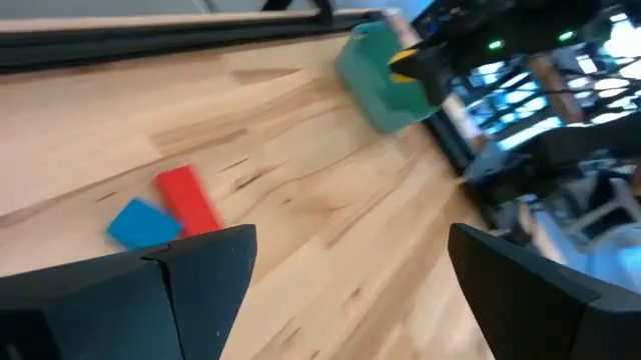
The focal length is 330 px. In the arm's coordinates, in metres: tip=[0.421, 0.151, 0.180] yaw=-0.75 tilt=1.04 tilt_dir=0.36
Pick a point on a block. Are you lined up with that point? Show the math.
Block: pixel (176, 181)
Spot straight below the gripper: (189, 312)
Gap right in the image ≈ -0.033 m
Gap up in the image ≈ 0.093 m
Image right, in the arm's axes = (cos(yaw), sin(yaw)) = (cos(-0.75), sin(-0.75)) = (0.732, -0.682)
Image up, in the arm's axes = (-sin(yaw), cos(yaw)) = (0.682, 0.732)
Move = gap right × image right + gap up × image up = -0.033 × (0.732, -0.682) + 0.093 × (0.682, 0.732) = (0.039, 0.091) m
New position = tip + move = (0.421, 0.151) + (0.039, 0.091) = (0.460, 0.242) m
Length of the move = √(0.039² + 0.091²) = 0.099 m
Lined up (within 0.02 m)? 0.099 ≥ 0.02, so no
